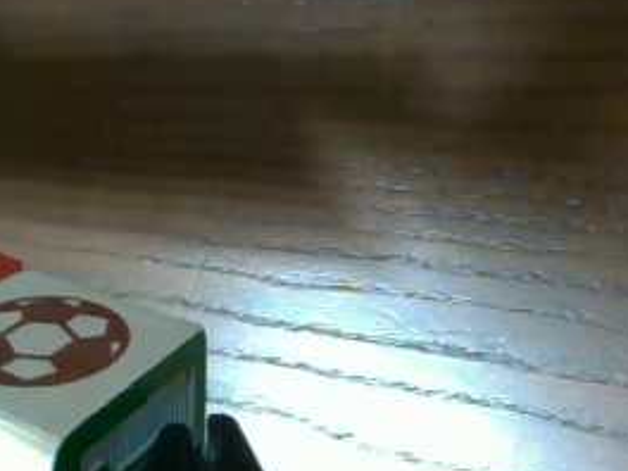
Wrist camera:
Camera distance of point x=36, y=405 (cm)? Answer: 8.3 centimetres.
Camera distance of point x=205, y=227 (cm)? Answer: 15.5 centimetres.
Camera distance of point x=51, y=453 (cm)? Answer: 7.9 centimetres.
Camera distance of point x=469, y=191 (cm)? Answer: 14.0 centimetres.
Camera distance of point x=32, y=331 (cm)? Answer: 9.6 centimetres.
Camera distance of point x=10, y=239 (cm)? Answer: 16.8 centimetres.
